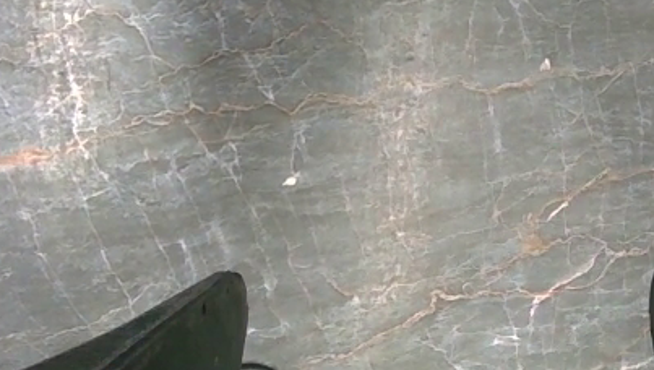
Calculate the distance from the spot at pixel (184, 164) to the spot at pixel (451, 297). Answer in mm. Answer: 121
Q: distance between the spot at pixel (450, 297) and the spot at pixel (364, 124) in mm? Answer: 86
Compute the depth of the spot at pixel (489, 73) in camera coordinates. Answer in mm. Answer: 261
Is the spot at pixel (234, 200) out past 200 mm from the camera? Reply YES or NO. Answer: YES
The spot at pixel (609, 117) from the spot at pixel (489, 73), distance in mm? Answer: 57
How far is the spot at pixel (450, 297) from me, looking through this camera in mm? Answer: 294
